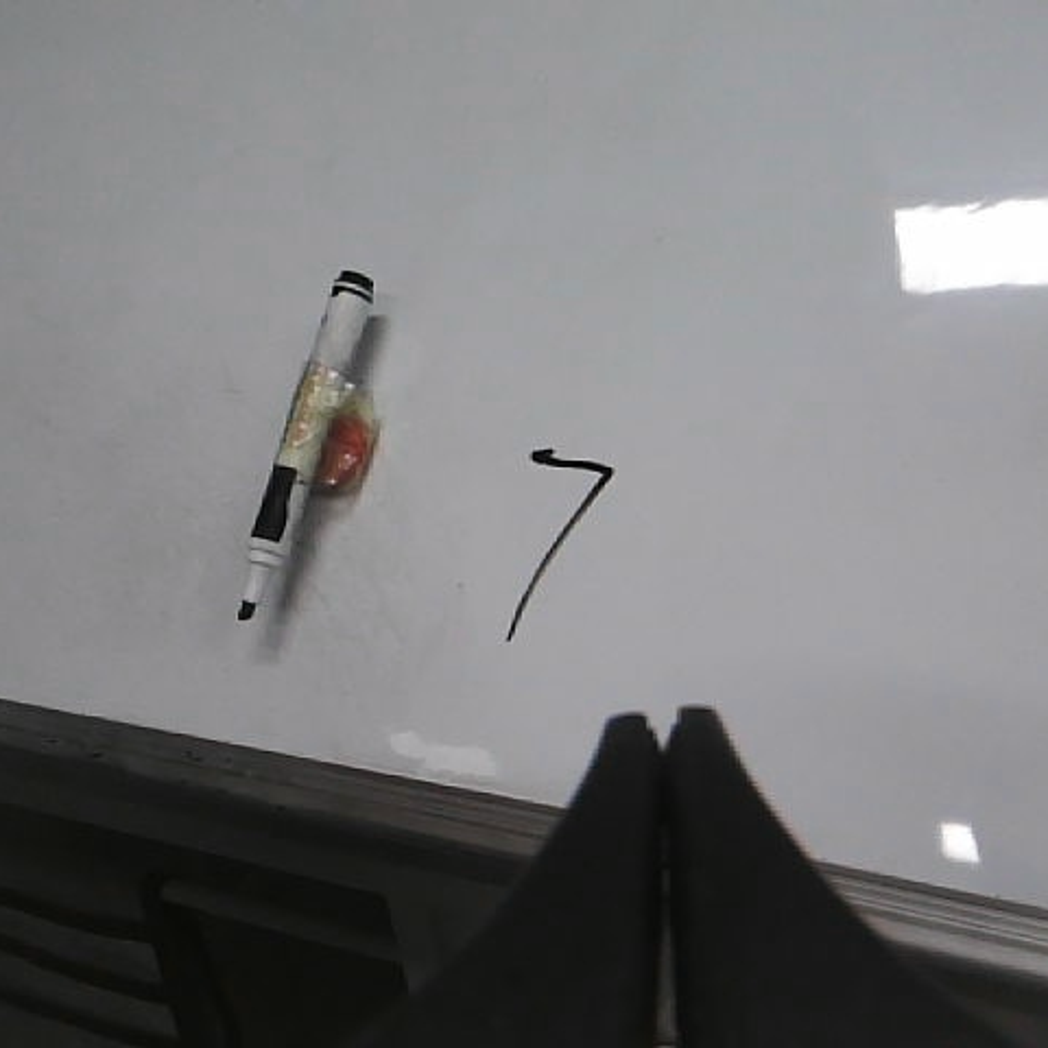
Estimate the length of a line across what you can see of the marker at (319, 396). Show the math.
True size: about 13.5 cm
Opposite edges: (241, 619), (362, 275)
Size in pixels = sqrt((362 - 241)^2 + (619 - 275)^2) = 365 px
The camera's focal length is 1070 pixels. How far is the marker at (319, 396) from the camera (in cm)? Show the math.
Depth = focal length * true size / size in pixels = 1070 * 13.5 / 365 = 39.6 cm
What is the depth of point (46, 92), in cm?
54.9
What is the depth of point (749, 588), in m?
0.34
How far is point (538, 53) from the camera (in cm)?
43.1
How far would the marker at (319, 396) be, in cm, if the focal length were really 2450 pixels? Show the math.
Depth = focal length * true size / size in pixels = 2450 * 13.5 / 365 = 90.6 cm
